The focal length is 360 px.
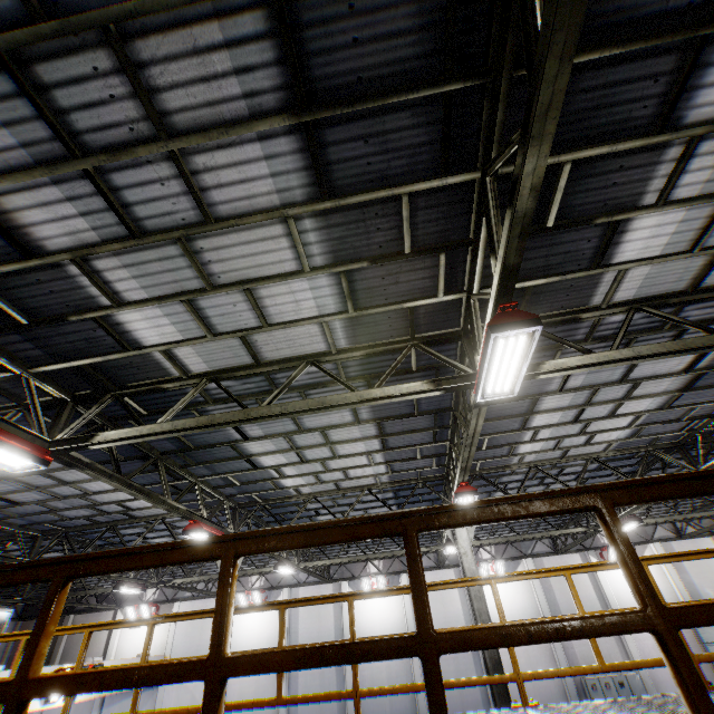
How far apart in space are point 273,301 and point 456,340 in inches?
127

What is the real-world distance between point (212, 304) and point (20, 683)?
4432mm

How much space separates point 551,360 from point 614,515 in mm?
4355

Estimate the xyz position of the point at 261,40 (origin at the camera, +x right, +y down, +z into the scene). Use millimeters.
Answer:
(-834, -2765, 3121)

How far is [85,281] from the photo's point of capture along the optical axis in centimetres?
491

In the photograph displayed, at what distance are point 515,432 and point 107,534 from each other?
53.2 ft

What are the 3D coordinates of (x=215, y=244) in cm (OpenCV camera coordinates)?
(-184, -146, 464)

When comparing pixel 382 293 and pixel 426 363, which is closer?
pixel 382 293

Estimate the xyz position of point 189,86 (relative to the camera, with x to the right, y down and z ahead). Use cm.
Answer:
(-157, -252, 333)

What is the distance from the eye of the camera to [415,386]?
5.82m

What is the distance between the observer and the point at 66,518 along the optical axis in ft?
40.8

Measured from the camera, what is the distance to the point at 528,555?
23.3m

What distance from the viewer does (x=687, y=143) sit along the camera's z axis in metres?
4.12

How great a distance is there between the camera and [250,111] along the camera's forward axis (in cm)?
352

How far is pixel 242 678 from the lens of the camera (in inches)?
859

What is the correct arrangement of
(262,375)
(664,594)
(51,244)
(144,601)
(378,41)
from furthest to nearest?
(144,601) → (664,594) → (262,375) → (51,244) → (378,41)

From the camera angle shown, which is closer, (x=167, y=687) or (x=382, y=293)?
(x=382, y=293)

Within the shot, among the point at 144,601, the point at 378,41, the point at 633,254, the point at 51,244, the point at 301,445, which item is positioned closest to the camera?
the point at 378,41

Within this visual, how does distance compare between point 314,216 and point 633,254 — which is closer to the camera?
point 314,216

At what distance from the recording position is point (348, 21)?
3074mm

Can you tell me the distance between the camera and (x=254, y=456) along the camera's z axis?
9.73 m

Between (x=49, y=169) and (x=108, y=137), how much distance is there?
744mm

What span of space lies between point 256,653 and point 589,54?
5.26 meters
